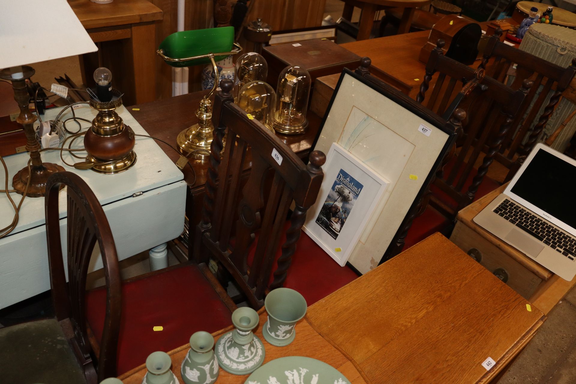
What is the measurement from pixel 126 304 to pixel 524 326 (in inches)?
43.0

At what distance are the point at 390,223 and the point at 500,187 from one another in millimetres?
691

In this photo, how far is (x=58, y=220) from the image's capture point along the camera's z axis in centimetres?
109

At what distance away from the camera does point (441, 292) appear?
1.23 m

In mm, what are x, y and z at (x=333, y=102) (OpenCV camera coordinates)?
(152, -300, 1505)

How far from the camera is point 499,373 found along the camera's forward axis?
1.15 meters

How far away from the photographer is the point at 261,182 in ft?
3.79

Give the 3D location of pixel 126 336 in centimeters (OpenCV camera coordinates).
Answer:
(-44, 39, 122)

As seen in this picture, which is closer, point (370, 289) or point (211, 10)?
point (370, 289)

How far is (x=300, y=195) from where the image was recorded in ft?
3.32

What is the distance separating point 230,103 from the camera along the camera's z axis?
3.98 feet

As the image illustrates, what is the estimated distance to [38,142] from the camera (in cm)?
123

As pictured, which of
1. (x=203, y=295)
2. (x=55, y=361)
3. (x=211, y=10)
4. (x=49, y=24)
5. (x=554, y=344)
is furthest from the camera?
(x=211, y=10)

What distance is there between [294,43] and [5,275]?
5.46 feet

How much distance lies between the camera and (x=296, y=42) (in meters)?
2.34

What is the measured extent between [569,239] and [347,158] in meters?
0.89

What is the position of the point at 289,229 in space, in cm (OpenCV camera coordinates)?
(0, 9, 109)

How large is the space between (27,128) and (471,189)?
1.54m

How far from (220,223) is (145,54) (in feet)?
4.68

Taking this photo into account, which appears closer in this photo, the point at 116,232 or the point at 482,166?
the point at 116,232

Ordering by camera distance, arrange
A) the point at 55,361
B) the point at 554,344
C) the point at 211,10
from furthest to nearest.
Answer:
1. the point at 211,10
2. the point at 554,344
3. the point at 55,361

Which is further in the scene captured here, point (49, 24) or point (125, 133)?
point (125, 133)

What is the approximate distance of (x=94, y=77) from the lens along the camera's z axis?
4.11ft
